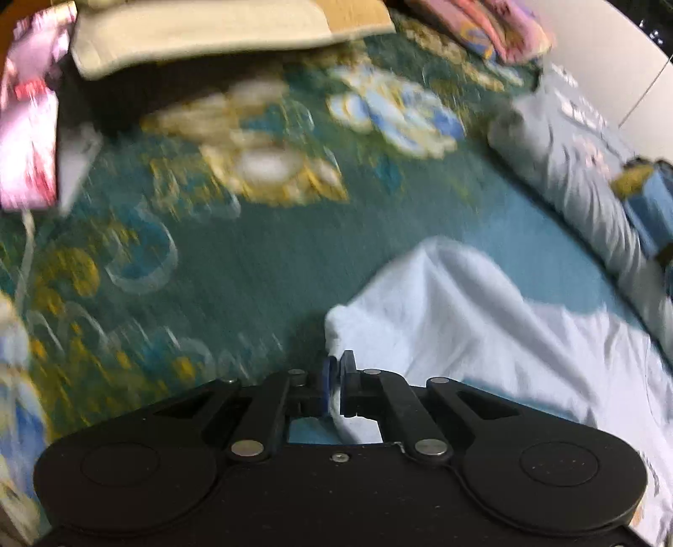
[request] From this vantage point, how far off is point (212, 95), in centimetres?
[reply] The depth of point (212, 95) is 28.5 cm.
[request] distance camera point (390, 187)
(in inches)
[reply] The range from the camera to point (390, 187) is 11.0 in.
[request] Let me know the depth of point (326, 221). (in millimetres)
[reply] Looking through the camera, point (326, 221) is about 241 mm away.
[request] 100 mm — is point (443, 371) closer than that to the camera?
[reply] no
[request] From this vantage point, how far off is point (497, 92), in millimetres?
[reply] Measured from the camera, point (497, 92) is 510 mm away.
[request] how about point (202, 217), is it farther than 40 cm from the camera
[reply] no
